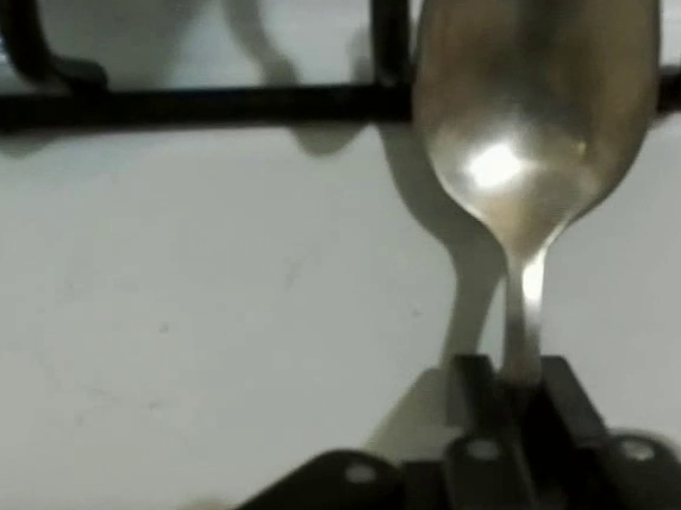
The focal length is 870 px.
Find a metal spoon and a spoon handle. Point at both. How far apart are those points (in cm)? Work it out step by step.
Metal spoon: at (538, 17), depth ≈ 14.4 cm
Spoon handle: at (528, 270), depth ≈ 15.4 cm
Difference in the image plane ≈ 4.1 cm
Depth difference = 15.4 − 14.4 = 1.0 cm
Distance = √(difference in the image plane² + depth difference²) = √(4.1² + 1.0²) = 4.2 cm
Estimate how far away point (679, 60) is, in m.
0.165
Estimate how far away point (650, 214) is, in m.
0.167
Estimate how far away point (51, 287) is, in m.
0.177
